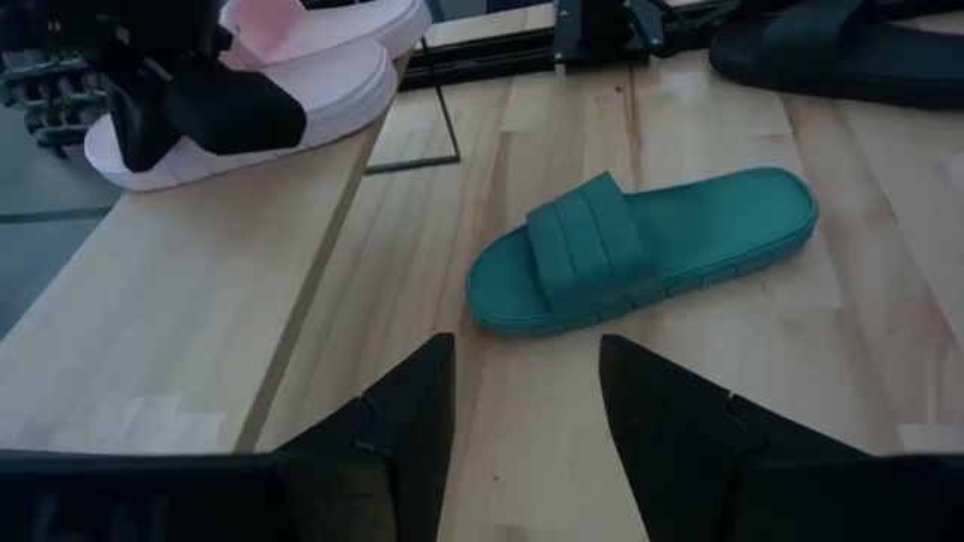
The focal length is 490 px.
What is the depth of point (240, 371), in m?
0.229
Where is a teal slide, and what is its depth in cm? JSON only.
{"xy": [610, 250], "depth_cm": 33.1}
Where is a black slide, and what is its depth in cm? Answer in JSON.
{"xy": [818, 51], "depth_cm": 43.2}
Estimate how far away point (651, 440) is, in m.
0.081
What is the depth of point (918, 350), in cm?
29.8
